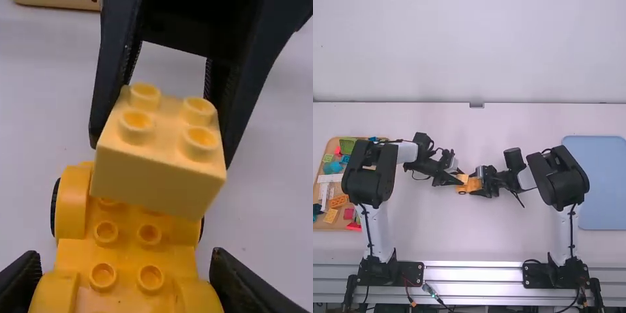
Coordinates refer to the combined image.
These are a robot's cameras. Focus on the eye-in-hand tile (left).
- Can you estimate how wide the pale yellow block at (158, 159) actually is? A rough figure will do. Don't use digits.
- Thirty-three millimetres
